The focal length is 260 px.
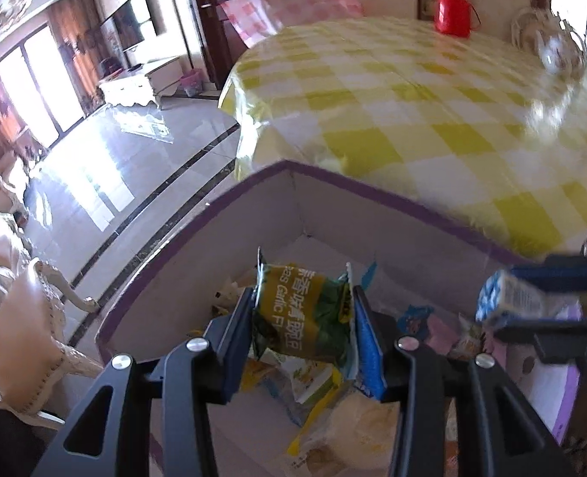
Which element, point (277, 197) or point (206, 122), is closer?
point (277, 197)

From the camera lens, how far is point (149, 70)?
2.221m

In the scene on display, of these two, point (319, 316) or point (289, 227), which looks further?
point (289, 227)

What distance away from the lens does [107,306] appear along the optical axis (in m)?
1.095

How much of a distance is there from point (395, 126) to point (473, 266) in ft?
0.507

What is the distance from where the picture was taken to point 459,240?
182 mm

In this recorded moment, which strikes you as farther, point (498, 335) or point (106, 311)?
point (106, 311)

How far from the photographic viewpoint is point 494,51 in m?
0.500

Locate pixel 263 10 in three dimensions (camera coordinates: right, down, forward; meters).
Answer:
(-0.156, -1.068, 0.898)

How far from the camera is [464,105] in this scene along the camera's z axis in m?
0.260

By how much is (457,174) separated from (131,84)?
357.8 centimetres

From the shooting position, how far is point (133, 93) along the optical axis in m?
2.523

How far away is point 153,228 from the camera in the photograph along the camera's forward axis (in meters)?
1.371

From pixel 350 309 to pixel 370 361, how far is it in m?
0.029

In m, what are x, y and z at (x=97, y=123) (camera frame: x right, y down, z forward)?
(-3.016, -1.708, 2.924)

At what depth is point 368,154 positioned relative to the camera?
216 mm

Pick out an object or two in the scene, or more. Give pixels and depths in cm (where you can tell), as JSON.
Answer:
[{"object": "red flask", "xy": [453, 7]}, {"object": "white teapot", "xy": [561, 48]}, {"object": "green snack packet", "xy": [301, 312], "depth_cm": 10.4}, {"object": "yellow checked cloth", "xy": [434, 110], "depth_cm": 25.3}, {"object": "open purple-rimmed white box", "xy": [348, 189], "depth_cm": 23.0}]

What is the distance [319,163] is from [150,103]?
3.531 meters
